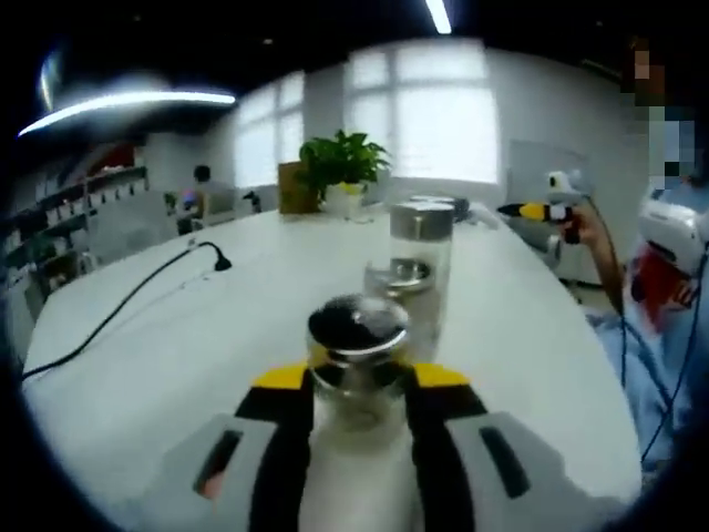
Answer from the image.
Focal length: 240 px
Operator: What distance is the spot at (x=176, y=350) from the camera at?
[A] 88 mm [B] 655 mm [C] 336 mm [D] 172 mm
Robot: [D]
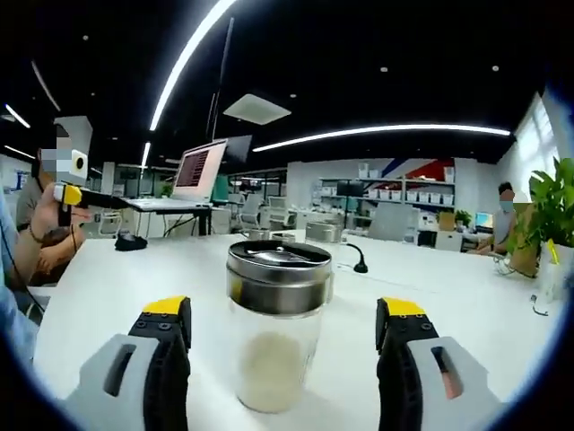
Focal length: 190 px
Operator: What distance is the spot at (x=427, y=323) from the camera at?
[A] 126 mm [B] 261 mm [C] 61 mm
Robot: [C]
